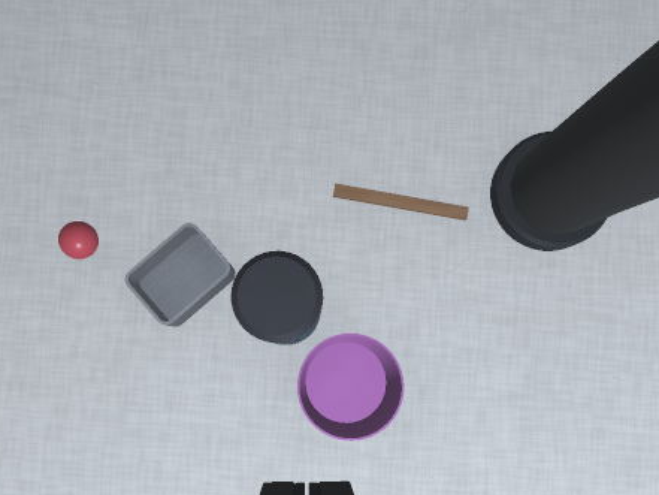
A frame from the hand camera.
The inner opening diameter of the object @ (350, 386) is 6.8cm.
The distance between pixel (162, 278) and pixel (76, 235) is 6.9cm.
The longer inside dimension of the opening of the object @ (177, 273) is 6.2cm.
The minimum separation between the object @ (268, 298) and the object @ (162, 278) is 2.1cm.
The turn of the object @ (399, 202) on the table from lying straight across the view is 10 deg.
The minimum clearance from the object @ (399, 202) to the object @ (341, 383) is 10.8cm.
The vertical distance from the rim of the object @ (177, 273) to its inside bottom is 3.1cm.
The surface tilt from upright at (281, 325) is 90 deg.
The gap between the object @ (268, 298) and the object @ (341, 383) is 0.9cm.
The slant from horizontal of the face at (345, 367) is 0 deg.
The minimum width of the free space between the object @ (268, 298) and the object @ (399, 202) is 7.0cm.
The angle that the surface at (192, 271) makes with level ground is 0 deg.
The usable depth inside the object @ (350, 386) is 6.0cm.
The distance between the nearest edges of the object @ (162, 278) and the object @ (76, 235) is 3.6cm.
